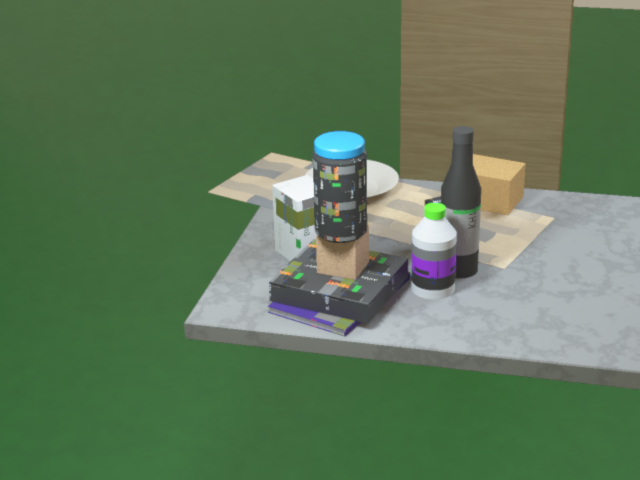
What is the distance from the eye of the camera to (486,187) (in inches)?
78.40

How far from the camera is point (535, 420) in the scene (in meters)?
3.036

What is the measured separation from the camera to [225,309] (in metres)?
1.745

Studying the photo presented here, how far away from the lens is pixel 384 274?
173.6cm

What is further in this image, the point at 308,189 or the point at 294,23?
the point at 294,23

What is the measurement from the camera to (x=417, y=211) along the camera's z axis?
6.620 ft

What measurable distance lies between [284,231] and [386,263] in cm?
18.7

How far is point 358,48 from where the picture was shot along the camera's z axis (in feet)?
18.739

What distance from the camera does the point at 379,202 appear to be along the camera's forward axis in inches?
80.80

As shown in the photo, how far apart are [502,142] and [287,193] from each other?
68.53 inches

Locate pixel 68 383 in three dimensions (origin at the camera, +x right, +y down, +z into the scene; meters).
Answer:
(-0.683, 0.390, 3.234)

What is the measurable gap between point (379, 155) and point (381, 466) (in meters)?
1.893

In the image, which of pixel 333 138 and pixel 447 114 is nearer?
pixel 333 138

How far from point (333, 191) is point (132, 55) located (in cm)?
422.9

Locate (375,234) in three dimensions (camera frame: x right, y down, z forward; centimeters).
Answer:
(9.1, -0.9, 194.6)

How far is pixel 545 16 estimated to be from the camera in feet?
10.677
